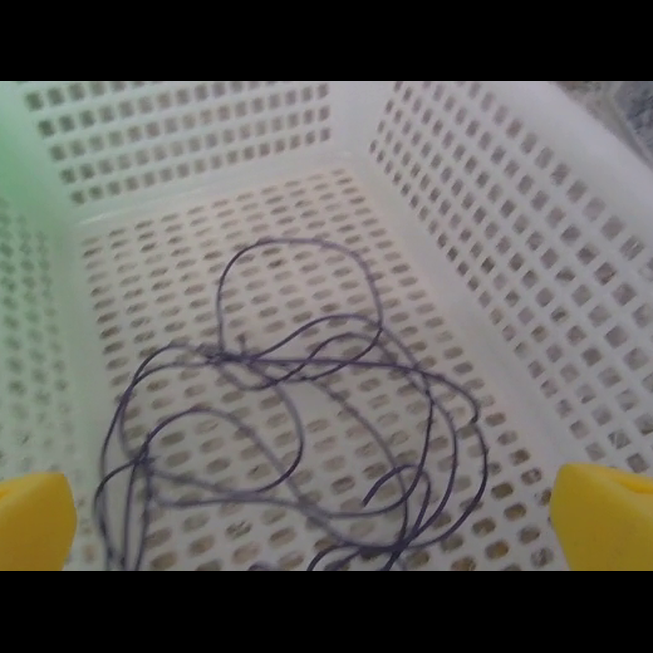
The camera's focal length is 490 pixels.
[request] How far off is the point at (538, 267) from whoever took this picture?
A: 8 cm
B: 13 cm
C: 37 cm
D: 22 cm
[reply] D
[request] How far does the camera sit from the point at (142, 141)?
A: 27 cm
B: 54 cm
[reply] A
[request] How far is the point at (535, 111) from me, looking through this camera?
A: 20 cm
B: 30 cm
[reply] A
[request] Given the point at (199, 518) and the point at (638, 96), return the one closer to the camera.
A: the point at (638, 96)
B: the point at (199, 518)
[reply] B
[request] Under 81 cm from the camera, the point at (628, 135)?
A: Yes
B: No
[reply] A
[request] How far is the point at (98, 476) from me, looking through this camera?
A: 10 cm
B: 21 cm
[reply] B
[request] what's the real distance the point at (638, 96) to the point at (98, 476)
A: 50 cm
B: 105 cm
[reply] A
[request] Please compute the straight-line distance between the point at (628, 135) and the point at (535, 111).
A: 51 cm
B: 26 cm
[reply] B
